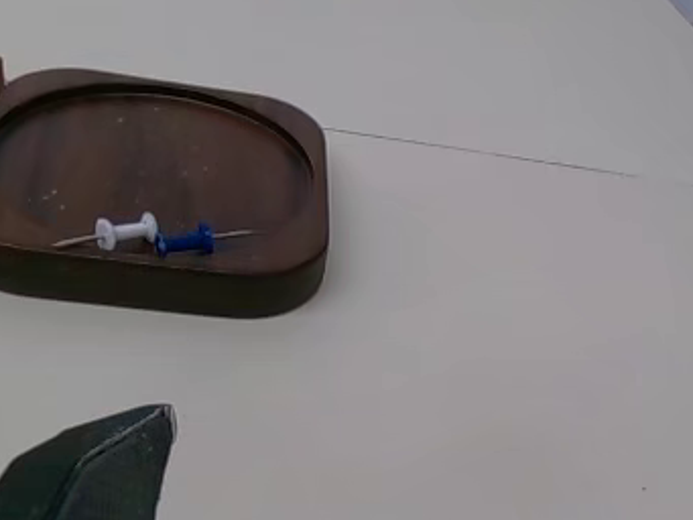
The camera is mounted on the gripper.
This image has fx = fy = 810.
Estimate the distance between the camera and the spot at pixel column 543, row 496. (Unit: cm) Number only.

15.9

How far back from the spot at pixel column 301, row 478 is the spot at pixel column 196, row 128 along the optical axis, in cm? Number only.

8.7

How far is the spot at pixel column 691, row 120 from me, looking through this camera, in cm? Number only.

35.8

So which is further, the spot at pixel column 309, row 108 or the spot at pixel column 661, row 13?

spot at pixel column 661, row 13

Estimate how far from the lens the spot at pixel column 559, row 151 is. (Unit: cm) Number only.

30.0

